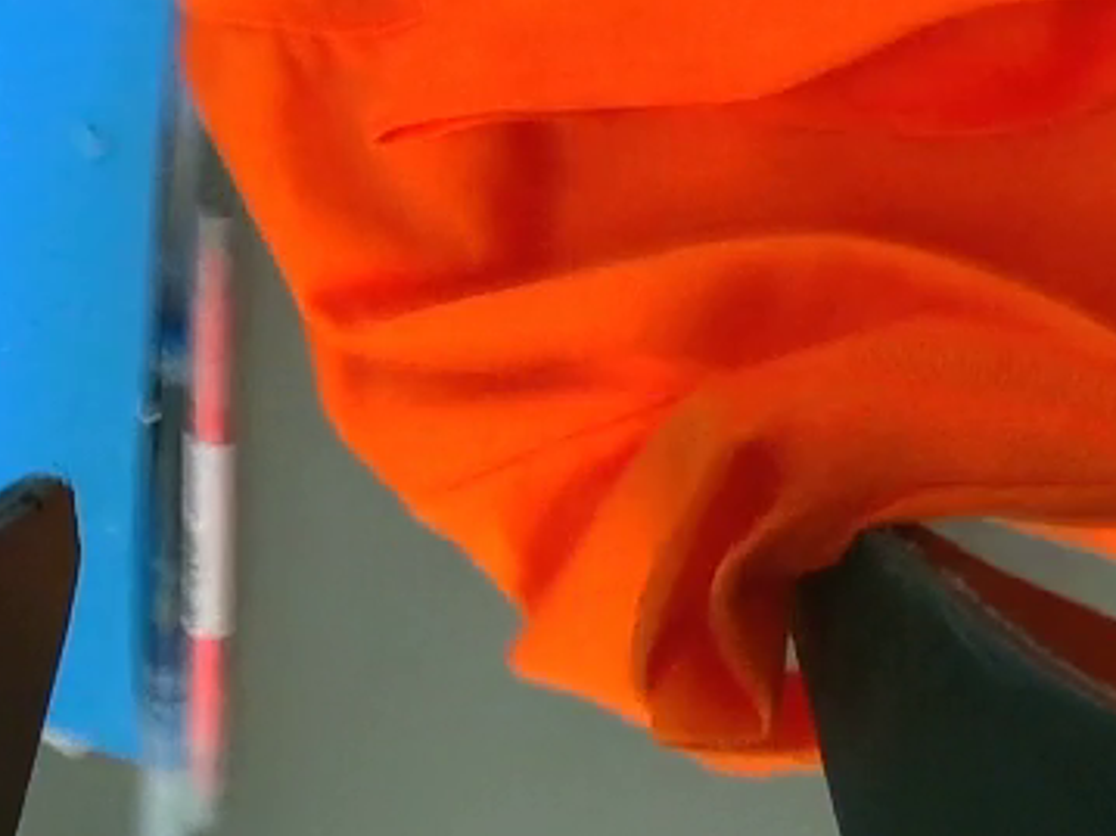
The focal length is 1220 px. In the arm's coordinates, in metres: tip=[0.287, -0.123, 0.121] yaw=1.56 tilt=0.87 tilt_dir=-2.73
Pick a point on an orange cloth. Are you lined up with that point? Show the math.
Orange cloth: at (788, 48)
Spot straight below the gripper: (637, 402)
Error right in the image ≈ 0.028 m
Error up in the image ≈ 0.063 m
Image right, in the arm's axes = (cos(yaw), sin(yaw)) = (cos(1.56), sin(1.56)) = (0.011, 1.000)
Image up, in the arm's axes = (-sin(yaw), cos(yaw)) = (-1.000, 0.011)
Move = error right × image right + error up × image up = 0.028 × (0.011, 1.000) + 0.063 × (-1.000, 0.011) = (-0.063, 0.029) m
Goal = tip + move = (0.287, -0.123) + (-0.063, 0.029) = (0.224, -0.094) m
Length of the move = √((-0.063)² + 0.029²) = 0.069 m
Lined up (within 0.02 m)? 0.069 ≥ 0.02, so no
